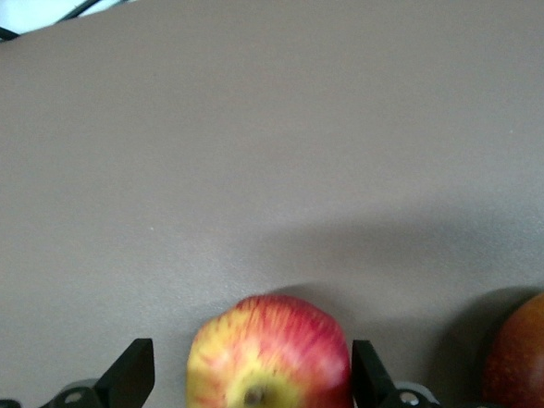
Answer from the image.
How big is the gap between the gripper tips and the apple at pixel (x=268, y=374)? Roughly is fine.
4 cm
